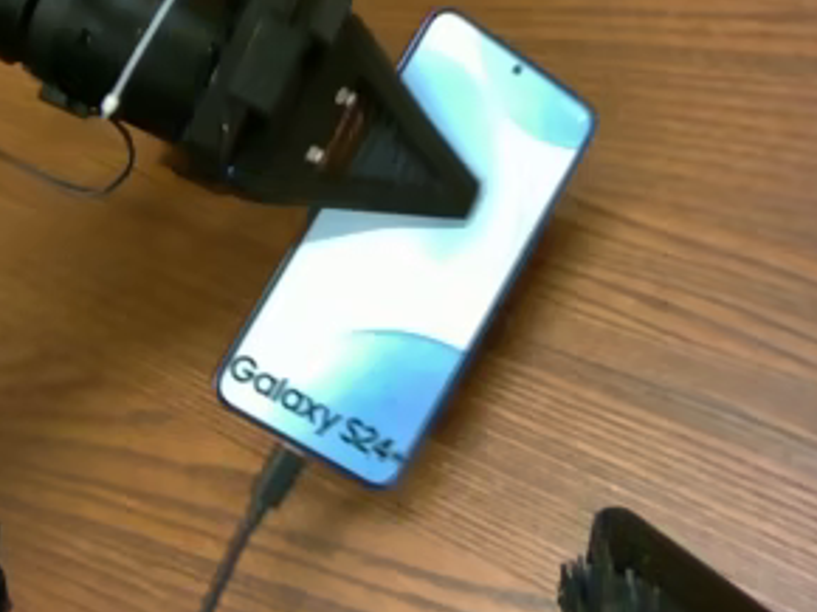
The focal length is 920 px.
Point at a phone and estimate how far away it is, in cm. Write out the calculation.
Location: (347, 359)
Endpoints: (296, 446), (524, 60)
Span in pixels = √((524 - 296)² + (446 - 60)²) = 448 px
Real span ≈ 15.8 cm
Distance = focal length · real span / span in pixels = 920 · 15.8 / 448 = 32.4 cm
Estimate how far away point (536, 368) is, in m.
0.370
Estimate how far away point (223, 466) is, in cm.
39.2
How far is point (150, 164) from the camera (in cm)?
49.4
